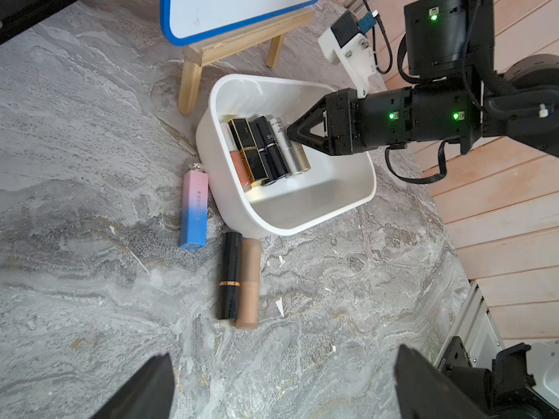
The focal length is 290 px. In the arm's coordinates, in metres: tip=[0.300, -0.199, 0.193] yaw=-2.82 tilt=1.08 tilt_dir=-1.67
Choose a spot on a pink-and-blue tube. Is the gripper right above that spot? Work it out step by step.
Pink-and-blue tube: at (194, 208)
Where the gripper would land: (141, 358)
Offset right in the image ≈ 0.016 m
Offset up in the image ≈ 0.115 m
Image right, in the arm's axes = (cos(yaw), sin(yaw)) = (cos(-2.82), sin(-2.82)) = (-0.949, -0.316)
Image up, in the arm's axes = (-sin(yaw), cos(yaw)) = (0.316, -0.949)
Move = offset right × image right + offset up × image up = 0.016 × (-0.949, -0.316) + 0.115 × (0.316, -0.949) = (0.021, -0.114) m
Target = tip + move = (0.300, -0.199) + (0.021, -0.114) = (0.321, -0.313) m
Distance to move = √(0.021² + (-0.114)²) = 0.116 m
Lined up (within 0.02 m)? 0.116 ≥ 0.02, so no
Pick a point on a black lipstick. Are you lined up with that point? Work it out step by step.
Black lipstick: at (229, 274)
Where the gripper would land: (141, 358)
Offset right in the image ≈ 0.061 m
Offset up in the image ≈ 0.065 m
Image right, in the arm's axes = (cos(yaw), sin(yaw)) = (cos(-2.82), sin(-2.82)) = (-0.949, -0.316)
Image up, in the arm's axes = (-sin(yaw), cos(yaw)) = (0.316, -0.949)
Move = offset right × image right + offset up × image up = 0.061 × (-0.949, -0.316) + 0.065 × (0.316, -0.949) = (-0.037, -0.081) m
Target = tip + move = (0.300, -0.199) + (-0.037, -0.081) = (0.263, -0.280) m
Distance to move = √((-0.037)² + (-0.081)²) = 0.089 m
Lined up (within 0.02 m)? 0.089 ≥ 0.02, so no
